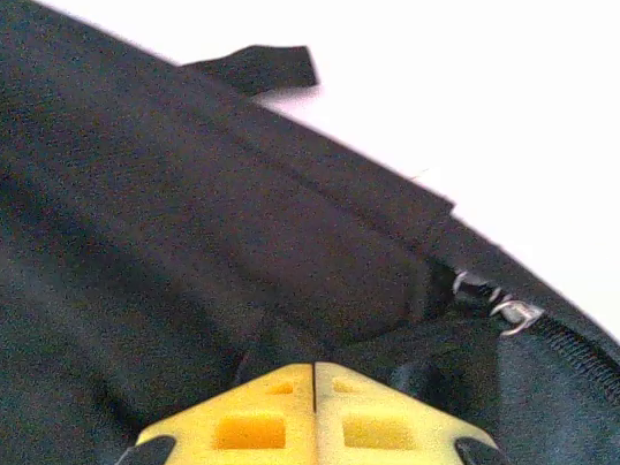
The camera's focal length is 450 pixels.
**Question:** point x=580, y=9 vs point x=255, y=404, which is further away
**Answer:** Point x=580, y=9.

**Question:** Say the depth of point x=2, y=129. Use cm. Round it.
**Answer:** Approximately 15 cm.

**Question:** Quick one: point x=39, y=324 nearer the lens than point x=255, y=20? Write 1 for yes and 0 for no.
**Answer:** 1

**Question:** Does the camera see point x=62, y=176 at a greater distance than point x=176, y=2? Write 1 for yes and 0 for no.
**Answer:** 0

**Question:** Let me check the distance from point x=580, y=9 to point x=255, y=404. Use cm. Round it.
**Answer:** Approximately 23 cm.

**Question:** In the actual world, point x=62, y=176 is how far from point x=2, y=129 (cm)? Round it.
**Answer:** Approximately 3 cm.

